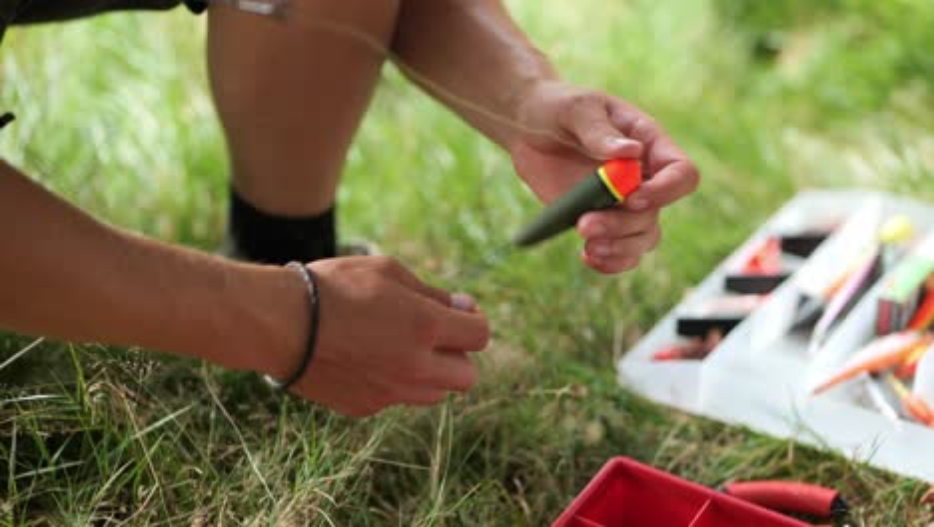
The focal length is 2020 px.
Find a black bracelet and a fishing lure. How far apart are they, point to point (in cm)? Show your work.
Black bracelet: at (310, 330), depth ≈ 104.8 cm
Fishing lure: at (583, 200), depth ≈ 114.9 cm
Difference across the image ≈ 16.4 cm
Depth difference = 114.9 - 104.8 = 10.1 cm
Straight-line distance = sqrt(difference across the image^2 + depth difference^2) = sqrt(16.4^2 + 10.1^2) = 19.3 cm
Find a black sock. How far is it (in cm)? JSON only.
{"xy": [280, 234], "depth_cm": 136.3}
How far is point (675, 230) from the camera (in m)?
1.546
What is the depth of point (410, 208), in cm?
156.3
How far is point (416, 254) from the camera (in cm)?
151.2
